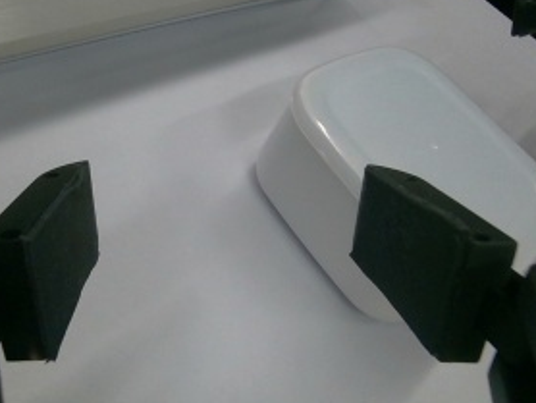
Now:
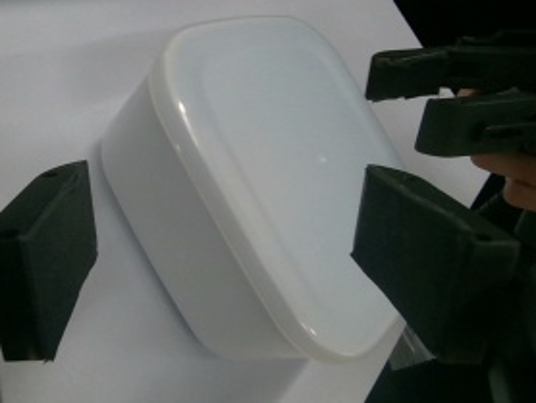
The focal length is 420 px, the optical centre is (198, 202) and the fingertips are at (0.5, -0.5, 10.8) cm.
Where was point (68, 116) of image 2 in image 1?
[227, 152]
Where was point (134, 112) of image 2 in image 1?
[280, 136]
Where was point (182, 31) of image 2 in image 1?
[309, 74]
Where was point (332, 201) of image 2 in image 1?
[449, 177]
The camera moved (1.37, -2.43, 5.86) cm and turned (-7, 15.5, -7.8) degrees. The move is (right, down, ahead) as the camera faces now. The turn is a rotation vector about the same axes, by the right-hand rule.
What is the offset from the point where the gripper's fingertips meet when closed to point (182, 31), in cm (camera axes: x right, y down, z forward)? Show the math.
Match in image 1: (309, 74)
Lens distortion: small
With the camera's turn undone = (309, 74) rotated by (7, -15.5, 7.8) degrees = (215, 31)
Disparity in x = 215 − 182 = 33 px
Pixels from centre = 215 − 198 = 17 px
Depth = (focal length × move right − pixels from centre × move ahead) / disparity = (420 × 1.37 − 17 × 5.86) / 33 = (575.4 − 99.62) / 33 = 475.78 / 33 = 14.4 cm
Right of the camera = (x − centre x) × depth / focal length = (182 − 198) × 14.4 / 420 = -0.5 cm
Down from the camera = (y − centre y) × depth / focal length = (31 − 202) × 14.4 / 420 = -5.9 cm
Offset = (right, down, depth) − fingertips = (-0.5, -5.9, 14.4) − (0.5, -0.5, 10.8) = (-1.0, -5.4, 3.6) cm
Is that point where the fingertips would close? no
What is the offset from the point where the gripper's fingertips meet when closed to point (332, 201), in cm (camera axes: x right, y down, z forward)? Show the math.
Match in image 1: (449, 177)
Lens distortion: small
With the camera's turn undone = (449, 177) rotated by (7, -15.5, 7.8) degrees = (319, 154)
Disparity in y = 154 − 201 = -47 px
Pixels from centre = 154 − 202 = -48 px
Depth = (focal length × move down − pixels from centre × move ahead) / disparity = (420 × (-2.43) − (-48) × 5.86) / (-47) = (-1020.6 − (-281.28)) / (-47) = -739.32 / (-47) = 15.7 cm
Right of the camera = (x − centre x) × depth / focal length = (332 − 198) × 15.7 / 420 = 5.0 cm
Down from the camera = (y − centre y) × depth / focal length = (201 − 202) × 15.7 / 420 = 0.0 cm
Offset = (right, down, depth) − fingertips = (5.0, 0.0, 15.7) − (0.5, -0.5, 10.8) = (4.5, 0.5, 4.9) cm
Is that point where the fingertips would close? no
